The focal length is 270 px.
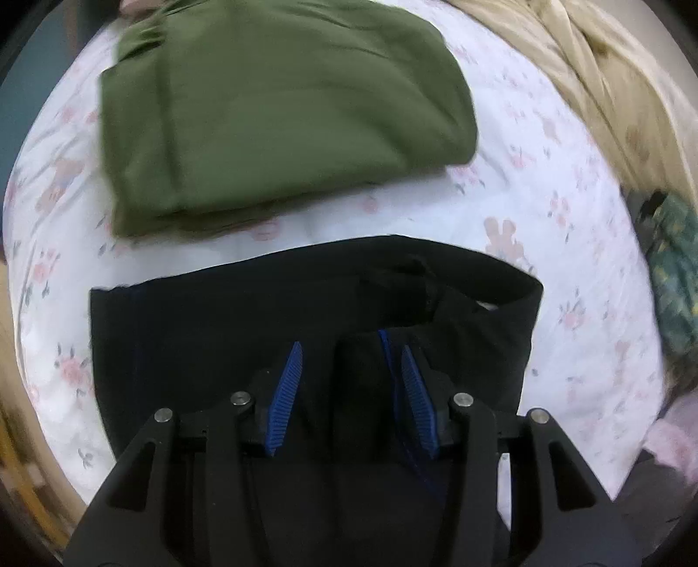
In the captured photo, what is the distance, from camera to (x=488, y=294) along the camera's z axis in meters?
0.155

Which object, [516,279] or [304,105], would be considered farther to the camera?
[516,279]

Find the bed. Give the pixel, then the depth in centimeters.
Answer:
(567, 305), 19.4 centimeters

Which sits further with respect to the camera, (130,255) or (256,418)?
(130,255)

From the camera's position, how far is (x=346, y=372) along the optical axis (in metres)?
0.134

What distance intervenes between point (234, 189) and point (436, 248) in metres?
0.117

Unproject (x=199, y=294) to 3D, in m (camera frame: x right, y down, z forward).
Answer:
(-0.083, 0.007, 0.131)

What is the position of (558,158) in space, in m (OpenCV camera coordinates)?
(0.265, -0.158, 0.238)

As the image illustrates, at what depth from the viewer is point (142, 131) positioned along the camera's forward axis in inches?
3.60

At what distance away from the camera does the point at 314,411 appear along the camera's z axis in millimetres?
131

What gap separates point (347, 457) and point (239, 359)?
78 mm

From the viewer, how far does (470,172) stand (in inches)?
7.83

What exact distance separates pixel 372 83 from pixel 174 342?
0.192 meters

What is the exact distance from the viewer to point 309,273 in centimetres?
14.5

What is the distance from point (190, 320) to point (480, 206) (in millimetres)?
219

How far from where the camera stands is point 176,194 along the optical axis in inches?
4.29

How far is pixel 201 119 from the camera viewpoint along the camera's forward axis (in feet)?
0.333

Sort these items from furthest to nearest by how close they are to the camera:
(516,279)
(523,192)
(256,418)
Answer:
(523,192) > (516,279) > (256,418)
